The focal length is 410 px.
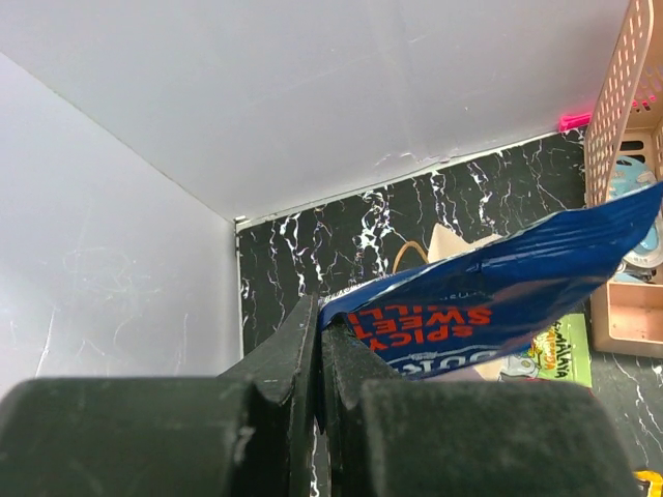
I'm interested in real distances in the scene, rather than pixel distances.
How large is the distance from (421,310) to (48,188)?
0.469 meters

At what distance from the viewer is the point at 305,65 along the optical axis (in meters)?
0.503

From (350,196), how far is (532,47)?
1.126ft

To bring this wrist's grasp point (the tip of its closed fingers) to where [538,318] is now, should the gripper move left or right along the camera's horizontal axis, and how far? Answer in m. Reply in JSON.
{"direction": "right", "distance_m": 0.078}

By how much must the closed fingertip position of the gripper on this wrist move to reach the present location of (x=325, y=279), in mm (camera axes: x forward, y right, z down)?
(529, 5, 27)

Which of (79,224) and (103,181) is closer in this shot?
(79,224)

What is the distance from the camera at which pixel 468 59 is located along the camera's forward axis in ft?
1.690

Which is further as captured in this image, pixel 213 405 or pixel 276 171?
pixel 276 171

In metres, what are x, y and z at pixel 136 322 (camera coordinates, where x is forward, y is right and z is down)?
(0.520, -0.241, 0.092)

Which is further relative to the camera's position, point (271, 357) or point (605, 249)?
point (605, 249)

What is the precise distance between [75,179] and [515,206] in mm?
600

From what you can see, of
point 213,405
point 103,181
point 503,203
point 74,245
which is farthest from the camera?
point 503,203

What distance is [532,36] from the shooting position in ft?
1.612

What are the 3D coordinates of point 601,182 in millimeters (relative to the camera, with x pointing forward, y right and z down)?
(505, 349, -86)

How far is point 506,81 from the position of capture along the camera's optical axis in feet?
1.811

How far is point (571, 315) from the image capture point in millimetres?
513

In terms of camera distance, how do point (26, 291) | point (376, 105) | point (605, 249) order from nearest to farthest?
point (605, 249) → point (26, 291) → point (376, 105)

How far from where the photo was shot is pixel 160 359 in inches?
21.33

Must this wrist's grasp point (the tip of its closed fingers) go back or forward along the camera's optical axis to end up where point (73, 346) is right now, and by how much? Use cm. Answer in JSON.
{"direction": "forward", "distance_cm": 28.0}

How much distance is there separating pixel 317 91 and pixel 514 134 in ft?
1.072

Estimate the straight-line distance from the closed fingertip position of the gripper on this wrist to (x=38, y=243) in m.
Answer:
0.404

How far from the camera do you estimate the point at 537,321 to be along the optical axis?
0.145 metres

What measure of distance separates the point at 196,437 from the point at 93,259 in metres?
0.524

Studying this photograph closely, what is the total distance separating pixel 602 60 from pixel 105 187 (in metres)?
0.677

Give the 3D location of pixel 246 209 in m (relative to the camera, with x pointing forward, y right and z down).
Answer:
(0.774, -0.148, -0.079)

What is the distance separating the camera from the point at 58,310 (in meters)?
0.424

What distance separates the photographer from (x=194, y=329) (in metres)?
0.624
